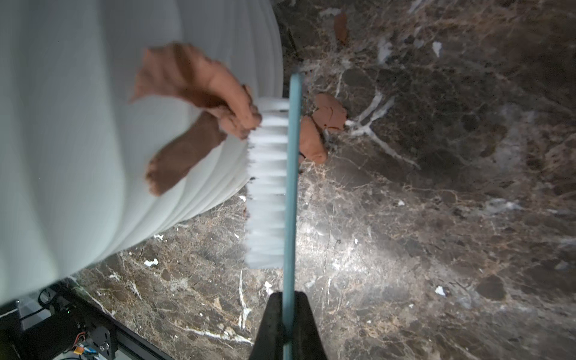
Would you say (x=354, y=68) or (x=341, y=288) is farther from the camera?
(x=341, y=288)

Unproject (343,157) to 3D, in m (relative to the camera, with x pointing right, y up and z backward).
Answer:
(0.047, 0.020, -0.162)

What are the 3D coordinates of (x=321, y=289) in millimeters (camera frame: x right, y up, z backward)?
(34, -92, -189)

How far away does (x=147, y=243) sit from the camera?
272mm

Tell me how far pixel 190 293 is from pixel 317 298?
0.548 feet

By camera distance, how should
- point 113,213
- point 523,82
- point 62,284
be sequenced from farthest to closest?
point 62,284, point 523,82, point 113,213

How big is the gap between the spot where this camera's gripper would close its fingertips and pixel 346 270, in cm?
9.9

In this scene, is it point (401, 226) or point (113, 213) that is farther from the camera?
point (401, 226)

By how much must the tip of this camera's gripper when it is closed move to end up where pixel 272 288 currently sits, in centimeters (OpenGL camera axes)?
(-1.3, -4.9, -11.4)

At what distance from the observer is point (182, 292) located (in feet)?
0.863

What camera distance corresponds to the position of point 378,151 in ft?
0.499

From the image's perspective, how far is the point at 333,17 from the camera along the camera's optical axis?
148 millimetres

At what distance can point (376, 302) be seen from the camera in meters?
0.172

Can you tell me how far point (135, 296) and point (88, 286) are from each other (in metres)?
0.126

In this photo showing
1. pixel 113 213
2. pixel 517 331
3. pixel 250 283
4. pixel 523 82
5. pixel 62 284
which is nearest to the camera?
pixel 113 213

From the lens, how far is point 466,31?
12.3cm

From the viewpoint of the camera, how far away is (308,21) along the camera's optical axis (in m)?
0.155

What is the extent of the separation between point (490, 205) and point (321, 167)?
0.114 m

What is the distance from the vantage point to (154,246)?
0.267m

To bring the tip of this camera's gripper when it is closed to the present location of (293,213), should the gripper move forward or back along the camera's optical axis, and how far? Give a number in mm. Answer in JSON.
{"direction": "back", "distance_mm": 22}

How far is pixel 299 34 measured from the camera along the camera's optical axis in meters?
0.159

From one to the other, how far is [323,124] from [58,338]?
1.715 feet

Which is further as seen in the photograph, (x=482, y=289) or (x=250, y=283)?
(x=250, y=283)

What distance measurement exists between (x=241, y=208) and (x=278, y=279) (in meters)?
0.077

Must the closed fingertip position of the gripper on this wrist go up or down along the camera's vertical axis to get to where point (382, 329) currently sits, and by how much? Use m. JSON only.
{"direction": "down", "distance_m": 0.065}

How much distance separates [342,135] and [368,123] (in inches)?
0.79

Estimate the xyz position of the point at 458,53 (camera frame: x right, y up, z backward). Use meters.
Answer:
(0.109, 0.076, -0.126)
